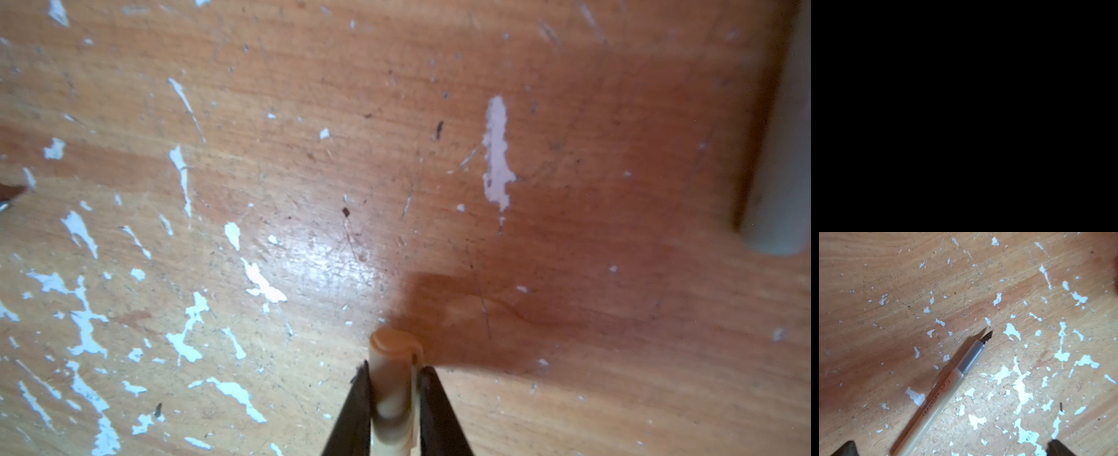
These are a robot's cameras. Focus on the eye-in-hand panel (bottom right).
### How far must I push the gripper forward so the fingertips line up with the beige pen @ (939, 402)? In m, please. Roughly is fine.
0.05m

